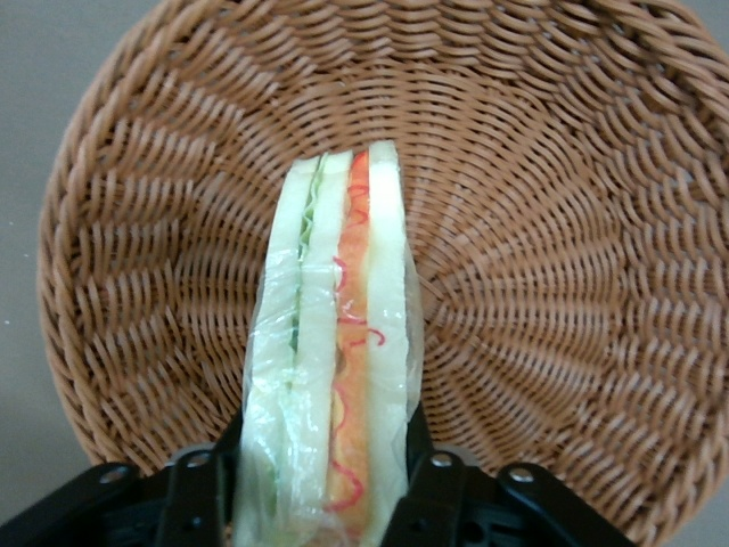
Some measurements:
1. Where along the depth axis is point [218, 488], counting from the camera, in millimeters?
102 mm
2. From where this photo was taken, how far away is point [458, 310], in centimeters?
21.7 cm
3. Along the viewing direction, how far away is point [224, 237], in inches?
8.3 in
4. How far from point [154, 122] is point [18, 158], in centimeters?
9.8 cm
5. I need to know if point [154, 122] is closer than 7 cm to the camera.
no
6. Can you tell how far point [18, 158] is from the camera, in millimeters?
218 mm
